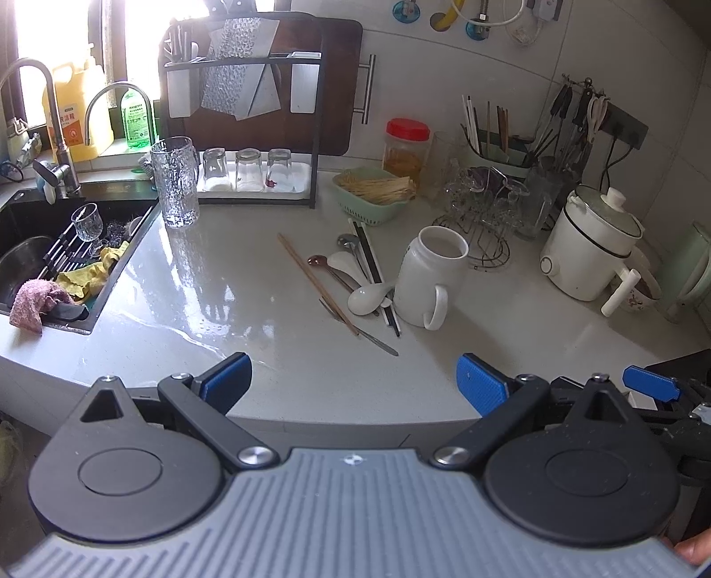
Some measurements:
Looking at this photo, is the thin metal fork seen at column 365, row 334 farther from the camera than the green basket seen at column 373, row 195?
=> nope
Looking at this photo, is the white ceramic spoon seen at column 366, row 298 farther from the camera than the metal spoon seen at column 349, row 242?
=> nope
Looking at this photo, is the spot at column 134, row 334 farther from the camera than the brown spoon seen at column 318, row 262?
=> nope
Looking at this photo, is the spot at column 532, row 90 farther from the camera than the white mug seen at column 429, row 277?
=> yep
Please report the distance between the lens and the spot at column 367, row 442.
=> It's about 39.0 centimetres away.
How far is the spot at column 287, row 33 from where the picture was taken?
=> Approximately 51.2 centimetres.
